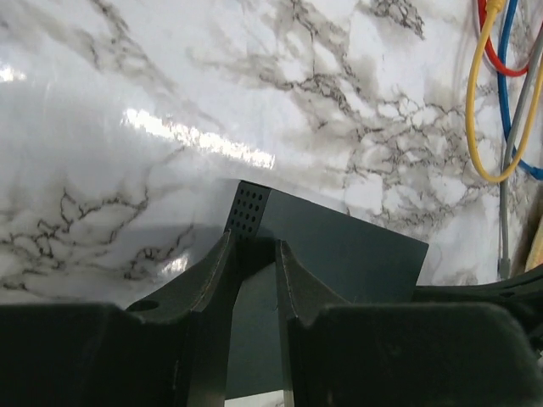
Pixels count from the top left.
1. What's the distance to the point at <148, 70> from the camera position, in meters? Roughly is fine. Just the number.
0.13
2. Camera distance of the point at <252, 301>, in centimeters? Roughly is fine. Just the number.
16
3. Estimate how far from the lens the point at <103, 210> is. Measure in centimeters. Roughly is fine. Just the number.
13
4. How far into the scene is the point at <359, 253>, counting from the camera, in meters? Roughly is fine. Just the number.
0.20
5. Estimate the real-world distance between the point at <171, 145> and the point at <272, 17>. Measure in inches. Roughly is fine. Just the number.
3
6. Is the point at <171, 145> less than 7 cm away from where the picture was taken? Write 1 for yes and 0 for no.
0
